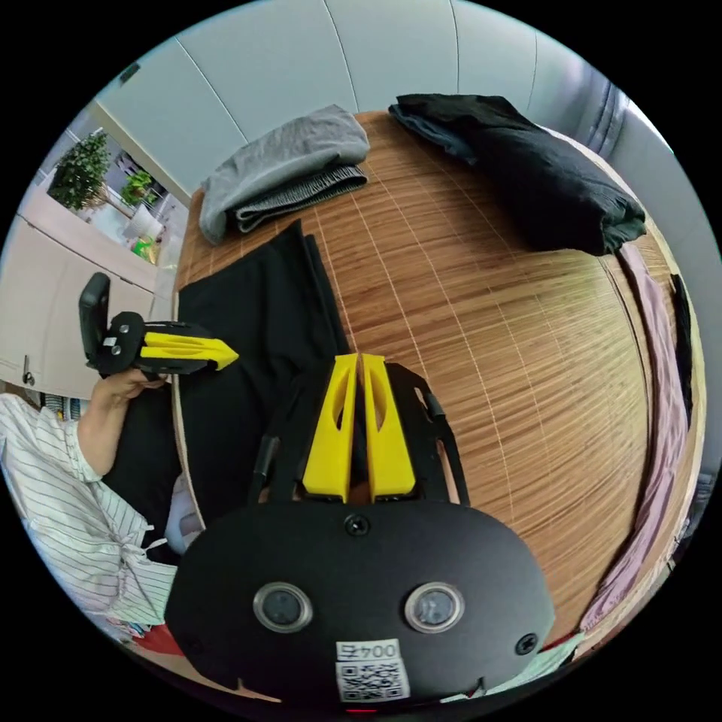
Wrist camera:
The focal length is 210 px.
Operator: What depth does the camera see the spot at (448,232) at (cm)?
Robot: about 26.7 centimeters
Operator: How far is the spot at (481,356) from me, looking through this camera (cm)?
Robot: about 23.0 centimeters
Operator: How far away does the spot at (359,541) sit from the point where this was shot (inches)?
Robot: about 1.6 inches
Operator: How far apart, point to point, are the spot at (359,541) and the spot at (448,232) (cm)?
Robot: about 36.0 centimeters
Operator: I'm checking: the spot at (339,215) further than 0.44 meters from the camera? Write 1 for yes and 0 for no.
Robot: 0
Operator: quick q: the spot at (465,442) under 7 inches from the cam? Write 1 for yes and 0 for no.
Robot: 0
